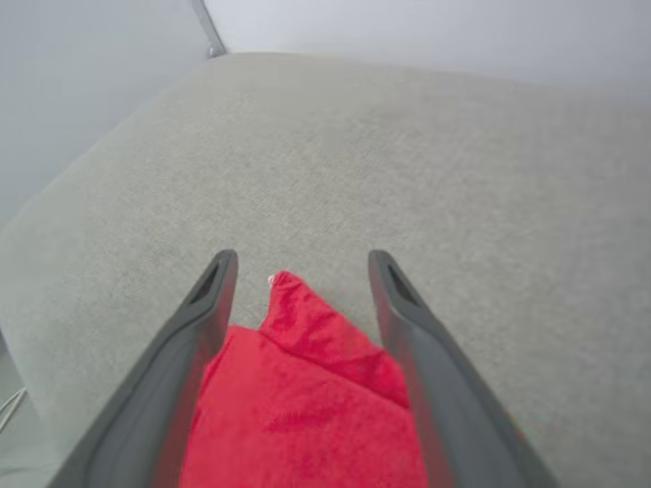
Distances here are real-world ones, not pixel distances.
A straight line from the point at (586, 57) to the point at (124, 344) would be 61 cm long.
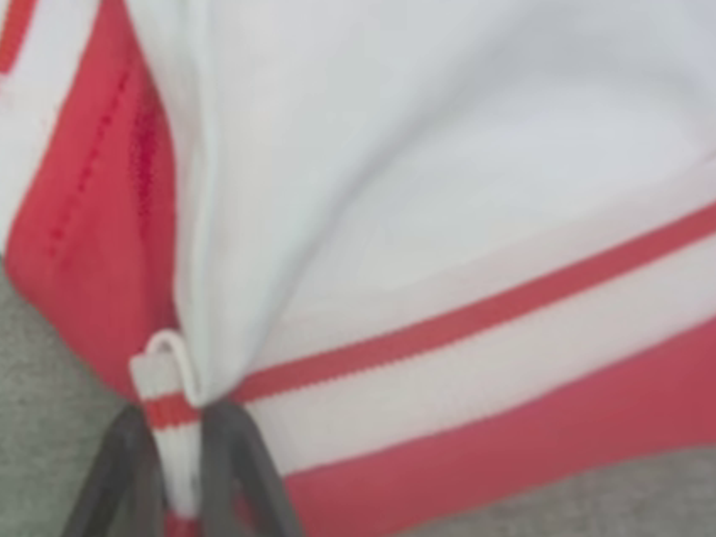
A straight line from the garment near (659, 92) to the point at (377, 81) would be 4 cm long.
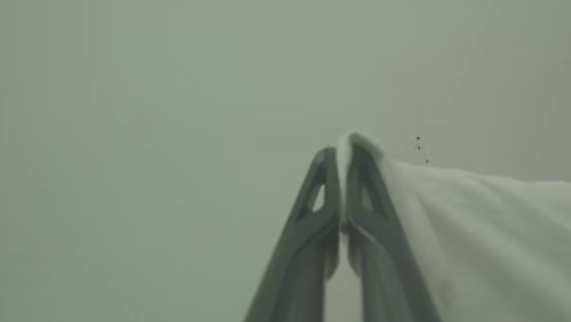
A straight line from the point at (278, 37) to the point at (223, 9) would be 7 cm long.
